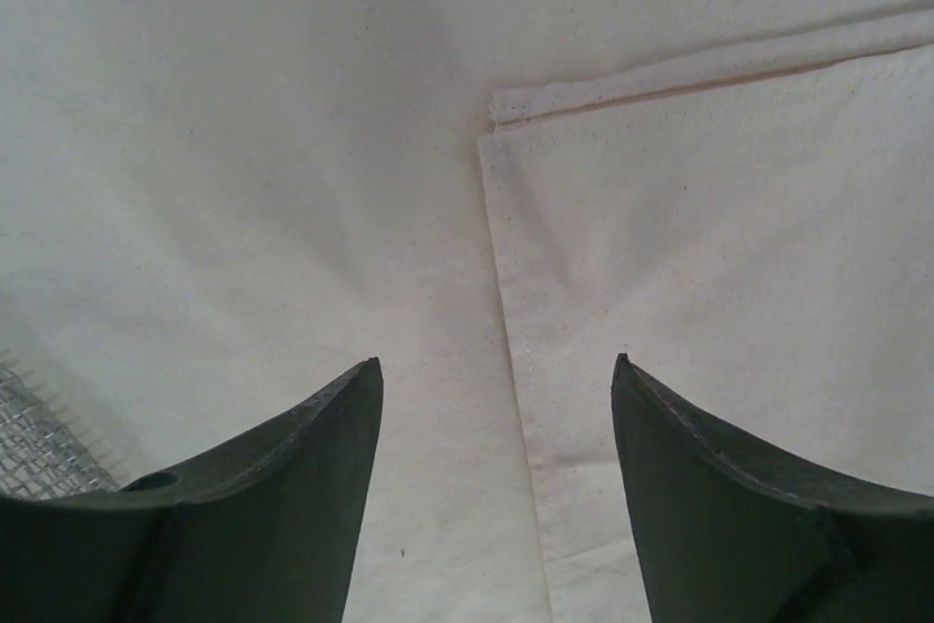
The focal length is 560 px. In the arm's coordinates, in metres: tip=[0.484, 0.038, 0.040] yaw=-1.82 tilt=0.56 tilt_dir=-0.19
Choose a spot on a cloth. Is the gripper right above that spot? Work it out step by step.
Cloth: at (769, 232)
Going straight down, the gripper lands at: (498, 340)
Error right in the picture ≈ 0.078 m
Error up in the picture ≈ 0.034 m
Picture right, in the arm's axes = (cos(yaw), sin(yaw)) = (cos(-1.82), sin(-1.82)) = (-0.247, -0.969)
Picture up, in the arm's axes = (-sin(yaw), cos(yaw)) = (0.969, -0.247)
Move = error right × picture right + error up × picture up = 0.078 × (-0.247, -0.969) + 0.034 × (0.969, -0.247) = (0.014, -0.084) m
New position = tip + move = (0.484, 0.038) + (0.014, -0.084) = (0.498, -0.046) m
Length of the move = √(0.014² + (-0.084)²) = 0.085 m
Lined up (within 0.02 m)? 0.085 ≥ 0.02, so no
